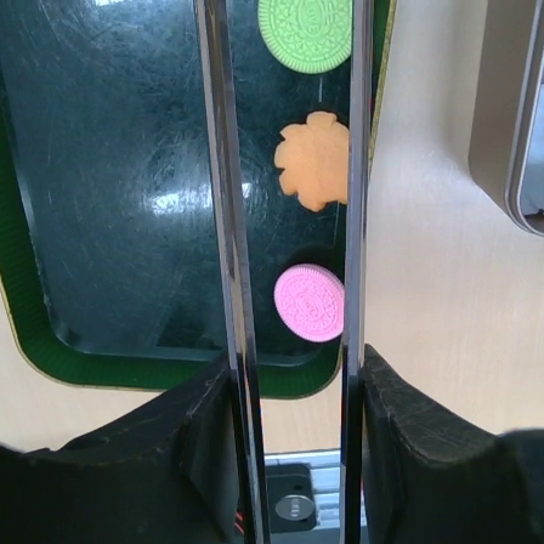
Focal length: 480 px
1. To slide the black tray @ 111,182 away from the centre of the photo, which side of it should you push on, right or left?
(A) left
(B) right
B
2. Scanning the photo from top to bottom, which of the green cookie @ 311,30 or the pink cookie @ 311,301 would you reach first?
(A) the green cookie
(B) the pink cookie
A
